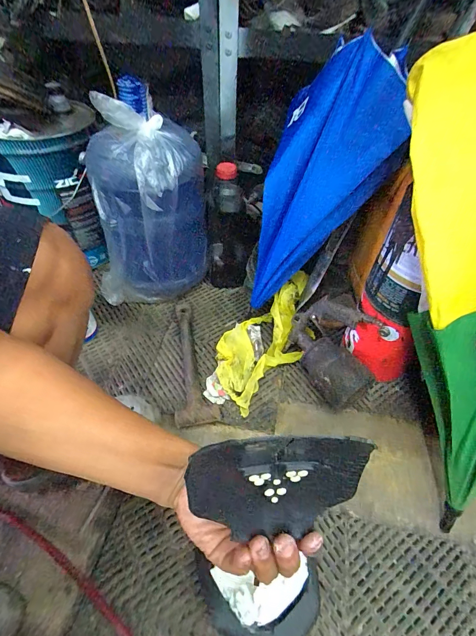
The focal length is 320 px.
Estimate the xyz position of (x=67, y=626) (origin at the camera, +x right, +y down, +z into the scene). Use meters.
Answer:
(-0.254, 0.458, 0.474)

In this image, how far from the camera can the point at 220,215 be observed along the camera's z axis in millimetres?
800

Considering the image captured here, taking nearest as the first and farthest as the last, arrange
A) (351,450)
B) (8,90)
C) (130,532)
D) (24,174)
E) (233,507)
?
1. (351,450)
2. (233,507)
3. (130,532)
4. (8,90)
5. (24,174)

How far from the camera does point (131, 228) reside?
722 mm

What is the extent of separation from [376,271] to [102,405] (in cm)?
51.2

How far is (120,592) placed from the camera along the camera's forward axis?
49.8 centimetres

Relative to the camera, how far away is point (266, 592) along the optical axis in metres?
0.45

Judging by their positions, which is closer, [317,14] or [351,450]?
[351,450]

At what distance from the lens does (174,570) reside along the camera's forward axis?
0.52m

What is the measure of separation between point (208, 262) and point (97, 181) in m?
0.34

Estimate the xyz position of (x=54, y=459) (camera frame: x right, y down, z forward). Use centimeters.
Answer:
(-16.9, 13.0, 29.3)

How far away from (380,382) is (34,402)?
0.69 meters

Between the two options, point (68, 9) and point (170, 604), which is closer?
point (170, 604)

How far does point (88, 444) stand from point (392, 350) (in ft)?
1.95

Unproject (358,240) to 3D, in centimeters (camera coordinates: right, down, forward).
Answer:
(30.9, -19.8, 81.7)

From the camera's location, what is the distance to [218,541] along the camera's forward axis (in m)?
0.29

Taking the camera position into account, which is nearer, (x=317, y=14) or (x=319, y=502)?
(x=319, y=502)

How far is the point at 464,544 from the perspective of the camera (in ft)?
1.83

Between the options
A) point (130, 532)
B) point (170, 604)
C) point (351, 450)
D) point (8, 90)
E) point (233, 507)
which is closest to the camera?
point (351, 450)

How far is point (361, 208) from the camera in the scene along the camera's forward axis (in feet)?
2.32

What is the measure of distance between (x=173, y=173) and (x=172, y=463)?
0.57 m

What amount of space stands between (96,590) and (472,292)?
0.72m

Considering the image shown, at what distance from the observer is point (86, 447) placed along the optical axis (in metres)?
0.30
